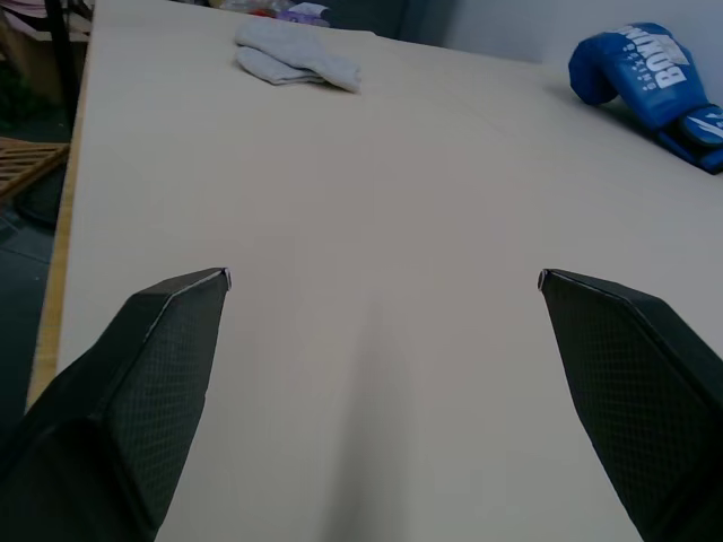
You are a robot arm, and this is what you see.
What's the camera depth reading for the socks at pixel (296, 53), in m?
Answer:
0.487 m.
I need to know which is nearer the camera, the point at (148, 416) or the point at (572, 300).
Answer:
The point at (148, 416).
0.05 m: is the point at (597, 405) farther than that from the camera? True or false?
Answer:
True.
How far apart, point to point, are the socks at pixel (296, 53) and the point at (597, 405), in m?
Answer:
0.498 m.
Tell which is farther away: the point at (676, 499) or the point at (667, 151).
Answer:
The point at (667, 151).
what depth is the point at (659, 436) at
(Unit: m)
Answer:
0.063 m.
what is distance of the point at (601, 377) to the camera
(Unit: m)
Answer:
0.077 m.
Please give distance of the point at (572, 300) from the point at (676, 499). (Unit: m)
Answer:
0.039 m.
